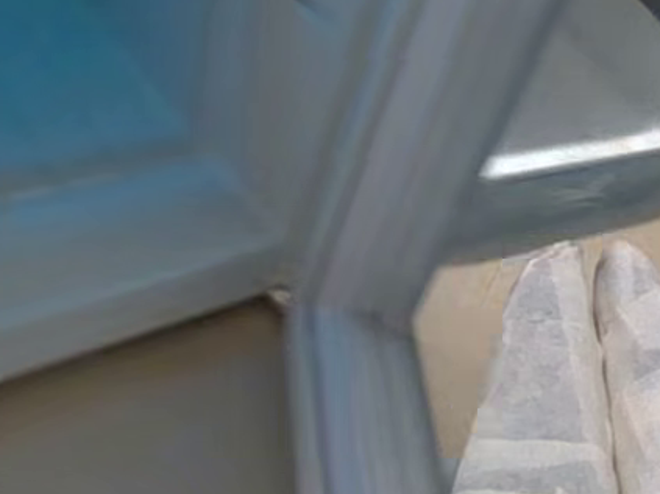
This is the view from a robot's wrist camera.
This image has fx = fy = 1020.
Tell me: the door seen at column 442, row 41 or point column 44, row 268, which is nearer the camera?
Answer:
the door seen at column 442, row 41
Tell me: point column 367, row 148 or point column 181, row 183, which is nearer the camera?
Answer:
point column 367, row 148
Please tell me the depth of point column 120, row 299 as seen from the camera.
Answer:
roughly 48.4 centimetres
